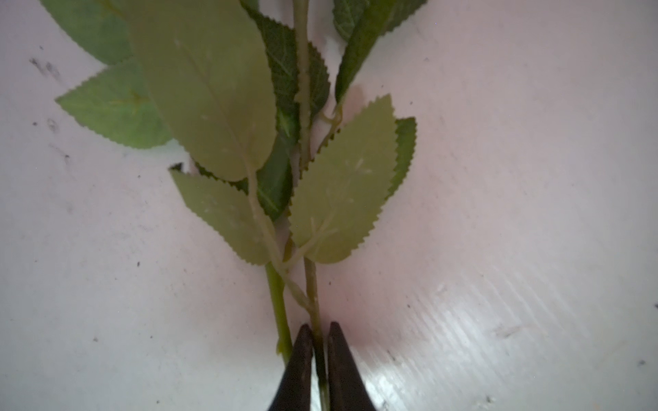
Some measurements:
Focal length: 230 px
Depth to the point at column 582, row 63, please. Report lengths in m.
0.083 m.
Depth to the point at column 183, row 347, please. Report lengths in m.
0.105 m.
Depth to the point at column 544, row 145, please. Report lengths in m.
0.085 m.
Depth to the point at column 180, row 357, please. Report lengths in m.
0.105 m.
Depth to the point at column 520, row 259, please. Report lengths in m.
0.088 m.
